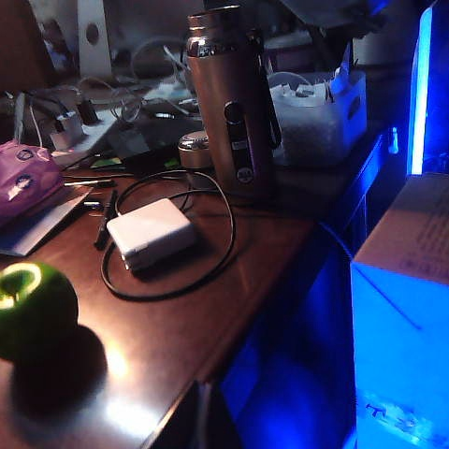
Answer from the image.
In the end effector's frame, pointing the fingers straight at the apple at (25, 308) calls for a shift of 16.4 centimeters to the left and 14.7 centimeters down.
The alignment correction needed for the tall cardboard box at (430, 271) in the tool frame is 14.8 centimeters to the right and 12.2 centimeters down.
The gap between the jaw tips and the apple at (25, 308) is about 28.5 centimeters.
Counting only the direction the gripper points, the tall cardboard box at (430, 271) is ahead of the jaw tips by 20.2 centimeters.
